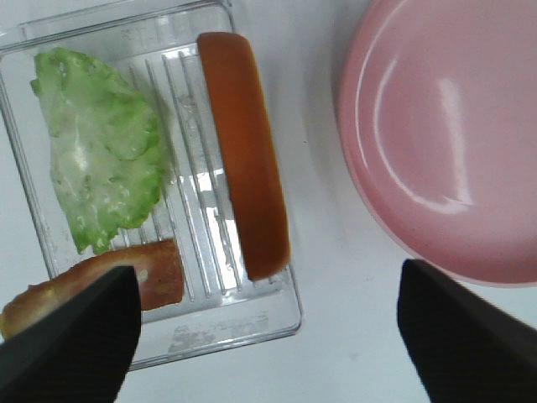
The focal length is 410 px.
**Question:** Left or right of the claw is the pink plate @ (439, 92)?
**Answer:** Right, I think.

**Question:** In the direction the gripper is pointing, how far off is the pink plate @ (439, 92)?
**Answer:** 16.7 centimetres forward.

